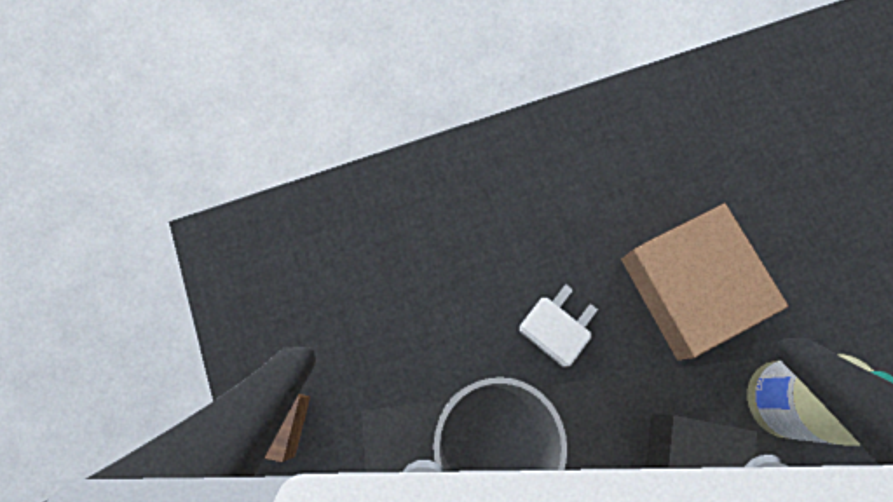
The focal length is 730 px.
what in-plane offset gets the end effector aligned with the mug in the wrist cam view
[mm] left 1 mm; down 192 mm
Figure out whether the bottle lies left or right of the hand. right
how far is the plug away from the gripper tips
[mm] 383 mm
Find how much the bottle is above or below the end effector axis, per the wrist camera. [mm] down 151 mm
